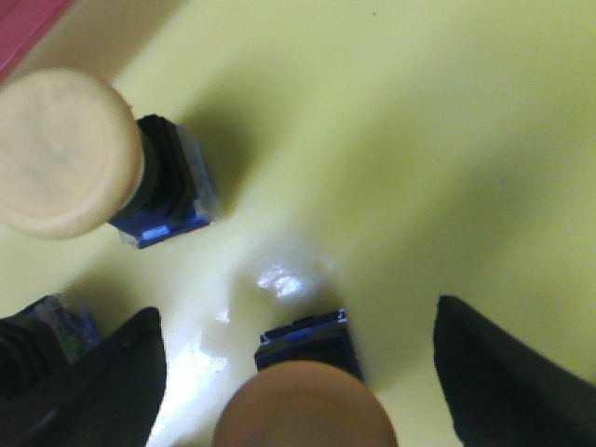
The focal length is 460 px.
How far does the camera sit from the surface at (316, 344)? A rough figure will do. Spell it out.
Fifteen centimetres.
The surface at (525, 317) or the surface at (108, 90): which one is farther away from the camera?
The surface at (525, 317).
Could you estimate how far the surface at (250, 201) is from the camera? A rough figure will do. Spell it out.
Seventeen centimetres.
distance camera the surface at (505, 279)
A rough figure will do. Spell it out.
Sixteen centimetres.
